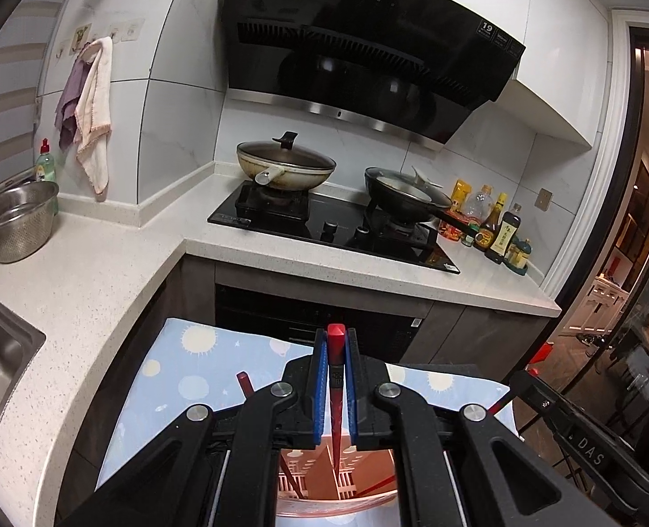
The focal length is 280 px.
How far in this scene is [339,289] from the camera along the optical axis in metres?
0.683

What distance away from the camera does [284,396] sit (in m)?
0.073

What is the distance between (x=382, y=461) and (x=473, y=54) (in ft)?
3.146

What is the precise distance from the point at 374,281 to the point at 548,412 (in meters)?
0.556

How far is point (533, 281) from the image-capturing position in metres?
0.960

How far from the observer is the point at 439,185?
3.734ft

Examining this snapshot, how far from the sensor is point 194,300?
69.0cm

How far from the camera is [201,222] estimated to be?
2.180 ft

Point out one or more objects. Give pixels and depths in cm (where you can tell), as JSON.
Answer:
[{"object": "pink utensil holder", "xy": [335, 506]}, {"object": "red chopstick", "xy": [336, 403]}, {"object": "lidded wok", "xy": [286, 164], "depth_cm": 70.3}, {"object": "blue patterned cloth", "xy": [192, 368], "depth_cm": 37.0}]

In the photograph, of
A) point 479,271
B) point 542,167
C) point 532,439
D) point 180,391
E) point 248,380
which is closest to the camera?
point 248,380

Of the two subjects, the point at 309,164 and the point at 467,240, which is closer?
the point at 309,164

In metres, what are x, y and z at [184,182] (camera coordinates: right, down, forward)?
(-0.453, -0.259, 0.775)

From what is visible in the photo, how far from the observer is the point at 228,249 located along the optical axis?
1.978 feet

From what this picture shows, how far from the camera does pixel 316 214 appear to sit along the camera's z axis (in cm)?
90.1

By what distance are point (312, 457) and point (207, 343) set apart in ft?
0.883

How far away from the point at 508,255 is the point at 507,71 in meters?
0.782

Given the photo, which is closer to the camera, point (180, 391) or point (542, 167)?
point (180, 391)

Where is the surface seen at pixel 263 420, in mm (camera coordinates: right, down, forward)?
(-16, 41, 62)
